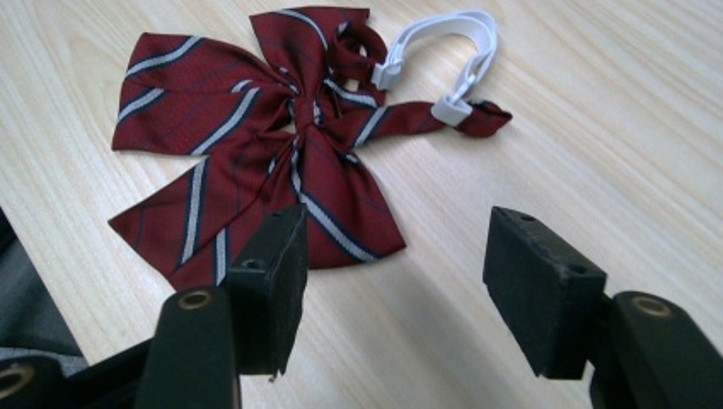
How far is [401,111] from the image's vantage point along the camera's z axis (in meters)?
0.160

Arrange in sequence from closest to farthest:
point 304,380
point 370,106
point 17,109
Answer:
1. point 304,380
2. point 370,106
3. point 17,109

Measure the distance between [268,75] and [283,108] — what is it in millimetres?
21

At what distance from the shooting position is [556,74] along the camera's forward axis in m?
0.172

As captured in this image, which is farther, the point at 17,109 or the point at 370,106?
the point at 17,109

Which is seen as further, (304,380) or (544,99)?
(544,99)

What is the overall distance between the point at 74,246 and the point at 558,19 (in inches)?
9.73

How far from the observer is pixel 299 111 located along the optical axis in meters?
0.157

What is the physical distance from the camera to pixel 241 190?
15.8 cm

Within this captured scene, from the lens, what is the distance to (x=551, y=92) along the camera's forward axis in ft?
0.555

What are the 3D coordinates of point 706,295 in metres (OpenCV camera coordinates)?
(0.133, 0.035, 0.142)

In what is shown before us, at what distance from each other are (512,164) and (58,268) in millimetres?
200

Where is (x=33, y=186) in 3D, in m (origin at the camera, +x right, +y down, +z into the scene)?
(-0.150, -0.008, 0.168)

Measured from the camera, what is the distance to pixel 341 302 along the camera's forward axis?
0.147 meters

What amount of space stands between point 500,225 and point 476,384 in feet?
0.254

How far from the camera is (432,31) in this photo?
0.569 ft

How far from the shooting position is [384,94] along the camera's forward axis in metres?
0.166

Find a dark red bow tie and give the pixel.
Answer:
(256, 145)
